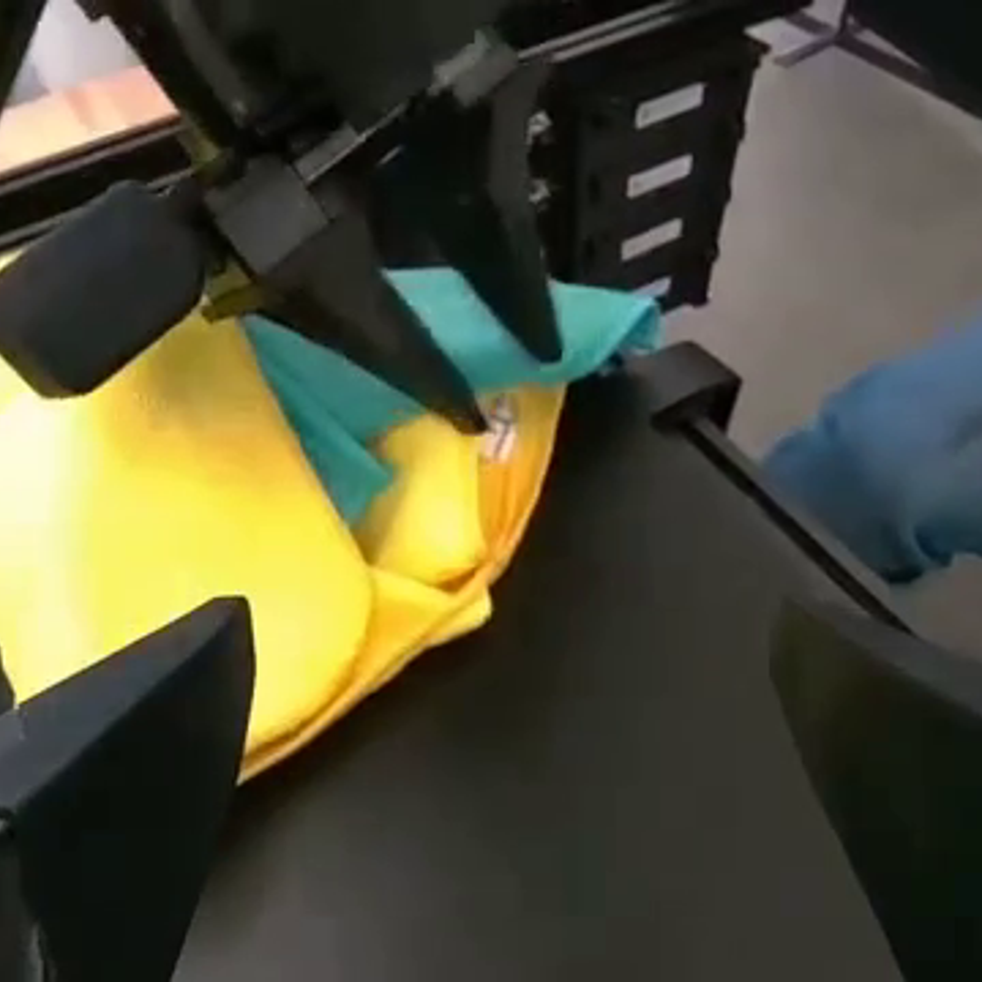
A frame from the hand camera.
- Would a 5 inches advance along the gripper axis move the fingertips beyond the level of the turquoise towel at (342, 405)?
- No.
- Relative position in the image: is the turquoise towel at (342, 405) right or left of the yellow cloth at (137, 506)?
- Right.
- moving the gripper 2 inches forward: do the fingertips end up short of the yellow cloth at (137, 506)?
- Yes.
